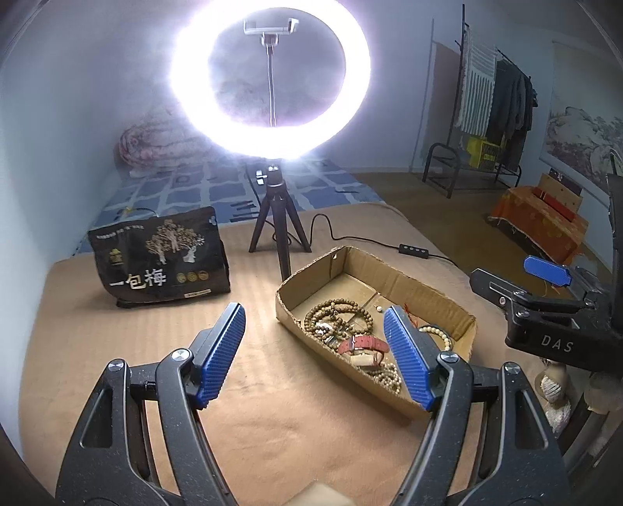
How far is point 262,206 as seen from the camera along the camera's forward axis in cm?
39.8

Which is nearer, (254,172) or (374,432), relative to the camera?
(374,432)

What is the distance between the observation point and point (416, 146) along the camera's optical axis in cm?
193.2

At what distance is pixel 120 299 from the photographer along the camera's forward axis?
0.315 meters

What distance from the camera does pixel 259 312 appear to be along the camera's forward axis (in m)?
0.360

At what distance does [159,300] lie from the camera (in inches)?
13.30

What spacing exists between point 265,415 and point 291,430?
0.115 feet

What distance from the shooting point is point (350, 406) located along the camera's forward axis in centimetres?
24.4

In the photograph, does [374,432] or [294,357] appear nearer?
[374,432]

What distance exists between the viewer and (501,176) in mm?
2278

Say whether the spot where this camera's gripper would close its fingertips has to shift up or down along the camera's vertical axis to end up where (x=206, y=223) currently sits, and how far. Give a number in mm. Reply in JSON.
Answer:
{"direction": "up", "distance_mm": 68}

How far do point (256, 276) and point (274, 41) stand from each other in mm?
380

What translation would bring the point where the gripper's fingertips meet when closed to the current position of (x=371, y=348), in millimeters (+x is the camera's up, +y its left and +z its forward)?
(-83, -68, 123)

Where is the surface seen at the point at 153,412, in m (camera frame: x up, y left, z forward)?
(-0.213, 0.202, 0.200)

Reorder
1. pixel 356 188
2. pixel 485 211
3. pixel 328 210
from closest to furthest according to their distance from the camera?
pixel 328 210
pixel 356 188
pixel 485 211

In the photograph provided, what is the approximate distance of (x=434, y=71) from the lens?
1500 millimetres

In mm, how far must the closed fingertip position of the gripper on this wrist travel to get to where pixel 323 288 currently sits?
275

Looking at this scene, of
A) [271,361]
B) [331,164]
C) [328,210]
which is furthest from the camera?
[331,164]

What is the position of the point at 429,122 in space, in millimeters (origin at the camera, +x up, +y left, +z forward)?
(1137, -1076, 1810)

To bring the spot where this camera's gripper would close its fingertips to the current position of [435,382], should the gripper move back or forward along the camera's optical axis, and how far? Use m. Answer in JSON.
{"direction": "back", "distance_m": 0.064}

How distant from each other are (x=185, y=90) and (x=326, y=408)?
1.414ft

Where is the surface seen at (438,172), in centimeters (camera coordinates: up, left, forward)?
(75.4, -129.1, 213.4)

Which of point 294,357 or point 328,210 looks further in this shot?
point 328,210

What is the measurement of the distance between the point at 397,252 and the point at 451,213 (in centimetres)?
125.4

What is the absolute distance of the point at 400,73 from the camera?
1461 millimetres

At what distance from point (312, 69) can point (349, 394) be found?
42.0 centimetres

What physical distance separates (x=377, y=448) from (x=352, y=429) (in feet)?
0.131
